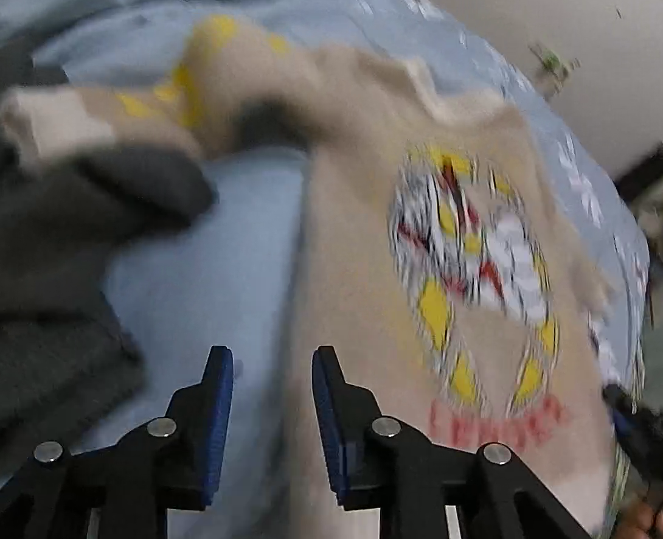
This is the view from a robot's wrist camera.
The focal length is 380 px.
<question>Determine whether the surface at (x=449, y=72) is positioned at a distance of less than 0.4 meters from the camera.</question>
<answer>no</answer>
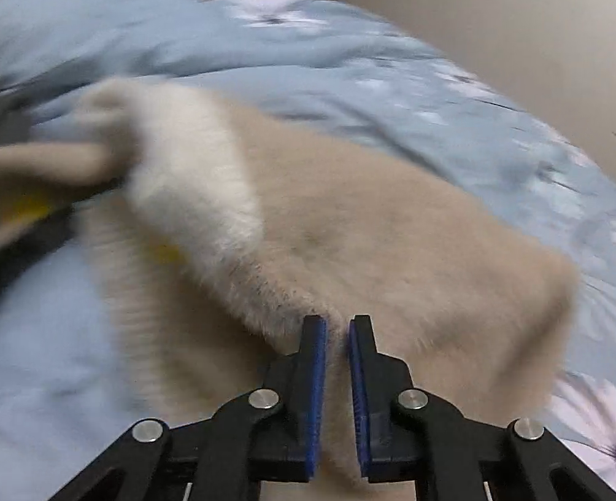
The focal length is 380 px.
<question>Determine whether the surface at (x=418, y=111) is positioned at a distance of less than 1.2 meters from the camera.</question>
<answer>yes</answer>
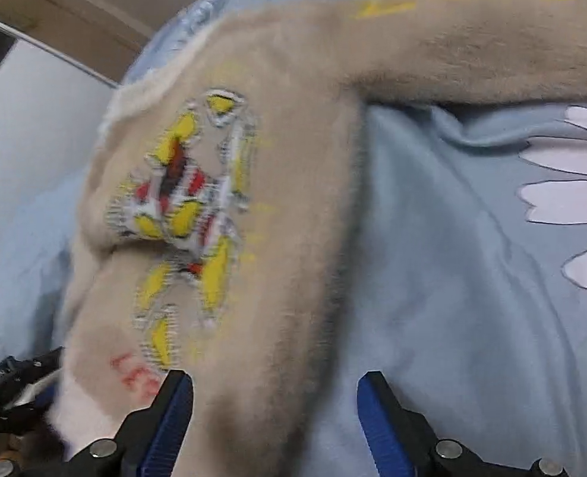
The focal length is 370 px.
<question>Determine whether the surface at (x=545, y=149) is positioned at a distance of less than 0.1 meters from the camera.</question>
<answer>no</answer>
